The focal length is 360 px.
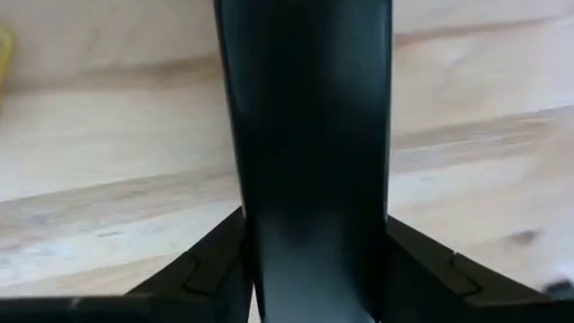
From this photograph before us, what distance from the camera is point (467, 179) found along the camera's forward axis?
0.20 m

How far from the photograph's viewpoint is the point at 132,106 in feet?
0.43

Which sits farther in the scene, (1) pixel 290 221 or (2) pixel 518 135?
(2) pixel 518 135

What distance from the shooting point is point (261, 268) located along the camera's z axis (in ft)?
0.28

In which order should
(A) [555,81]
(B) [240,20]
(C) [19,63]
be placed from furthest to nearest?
1. (A) [555,81]
2. (C) [19,63]
3. (B) [240,20]

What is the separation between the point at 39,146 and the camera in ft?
0.43

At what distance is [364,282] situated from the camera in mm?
86

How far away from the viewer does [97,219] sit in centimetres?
15.4

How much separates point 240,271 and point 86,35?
93 mm

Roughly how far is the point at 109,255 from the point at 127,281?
0.065ft

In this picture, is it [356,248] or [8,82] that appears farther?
[8,82]

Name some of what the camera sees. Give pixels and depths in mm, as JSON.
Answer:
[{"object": "black stapler", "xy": [304, 119], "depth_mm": 70}]

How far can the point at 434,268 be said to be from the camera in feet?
0.23

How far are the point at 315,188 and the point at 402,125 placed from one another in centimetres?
10.8

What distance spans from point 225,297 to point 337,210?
0.03 metres

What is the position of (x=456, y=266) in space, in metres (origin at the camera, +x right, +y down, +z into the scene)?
(0.032, 0.020, 0.070)

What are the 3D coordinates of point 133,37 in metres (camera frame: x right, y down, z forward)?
(-0.052, -0.042, 0.119)

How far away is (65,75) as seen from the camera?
0.390ft
